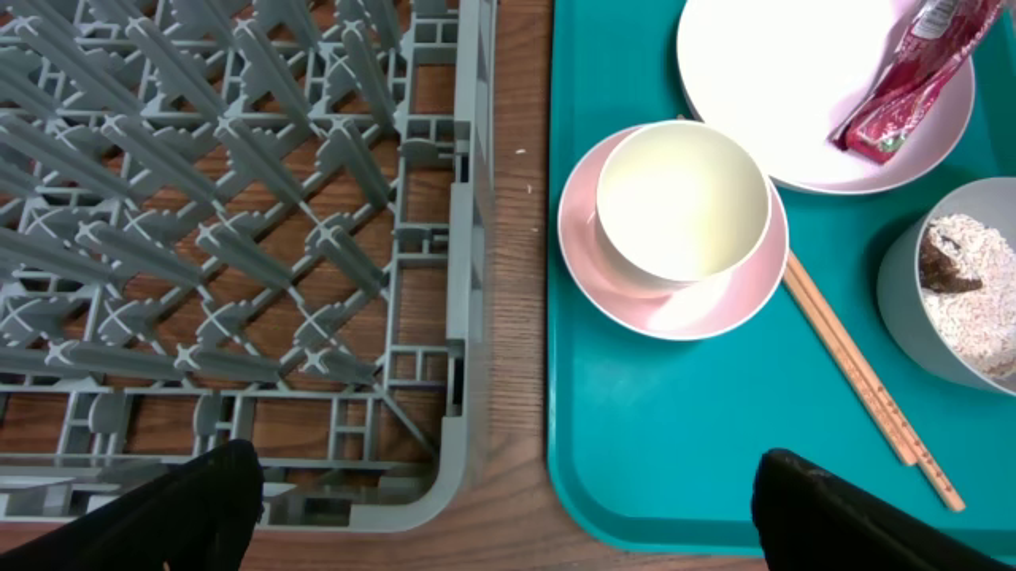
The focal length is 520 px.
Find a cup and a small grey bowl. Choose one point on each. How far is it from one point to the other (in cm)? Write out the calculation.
Cup: at (683, 187), depth ≈ 23.7 cm
Small grey bowl: at (981, 199), depth ≈ 29.1 cm
Difference in the image plane ≈ 18.9 cm
Depth difference = 29.1 - 23.7 = 5.4 cm
Distance = sqrt(difference in the image plane^2 + depth difference^2) = sqrt(18.9^2 + 5.4^2) = 19.7 cm
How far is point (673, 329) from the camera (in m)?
0.265
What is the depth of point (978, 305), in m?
0.294
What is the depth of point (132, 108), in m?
0.308
